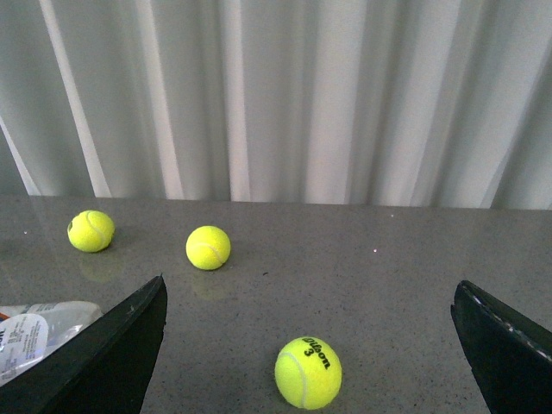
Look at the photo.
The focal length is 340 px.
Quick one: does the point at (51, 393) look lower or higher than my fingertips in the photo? lower
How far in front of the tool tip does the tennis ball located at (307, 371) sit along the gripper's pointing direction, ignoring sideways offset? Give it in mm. 125
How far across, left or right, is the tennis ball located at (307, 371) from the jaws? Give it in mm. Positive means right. +20
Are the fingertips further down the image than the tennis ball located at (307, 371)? no
